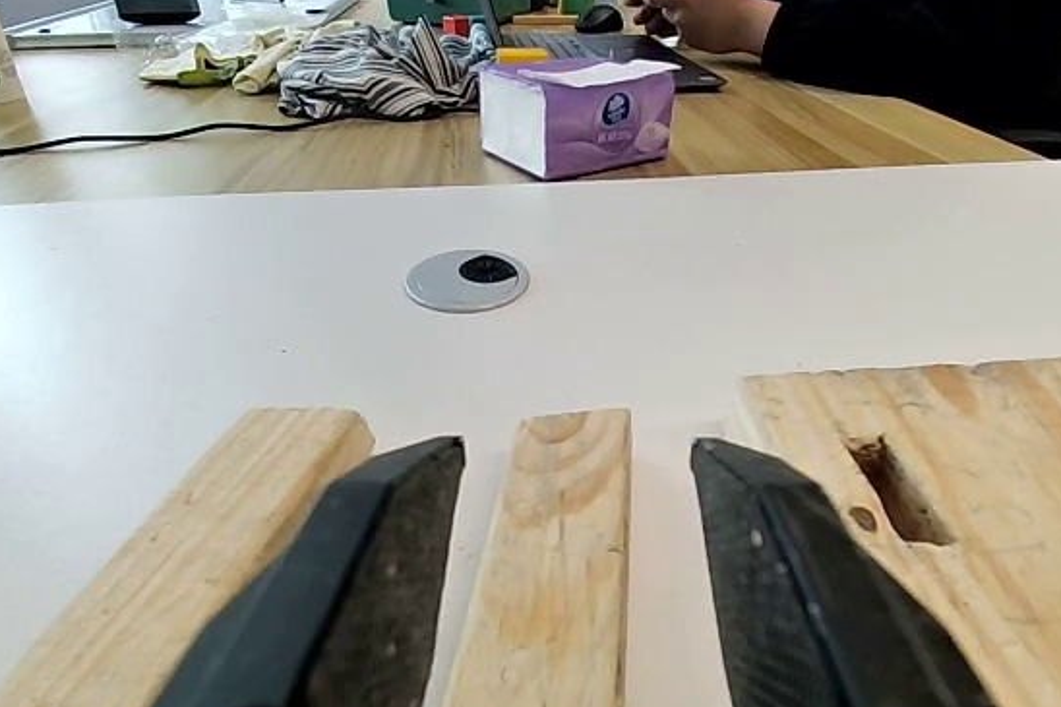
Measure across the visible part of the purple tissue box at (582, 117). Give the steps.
True size ~ 15.0 cm
Edges: (483, 124), (670, 112)
Apparent size = sqrt((670 - 483)**2 + (124 - 112)**2) = 187 px
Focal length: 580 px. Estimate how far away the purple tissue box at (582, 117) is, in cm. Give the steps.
Distance = focal length * true size / apparent size = 580 * 15.0 / 187 = 46.5 cm
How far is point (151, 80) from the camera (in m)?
0.656
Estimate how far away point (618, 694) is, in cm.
11.7
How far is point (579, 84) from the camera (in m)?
0.419
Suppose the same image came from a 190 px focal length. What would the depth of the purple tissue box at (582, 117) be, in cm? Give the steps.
Distance = focal length * true size / apparent size = 190 * 15.0 / 187 = 15.2 cm
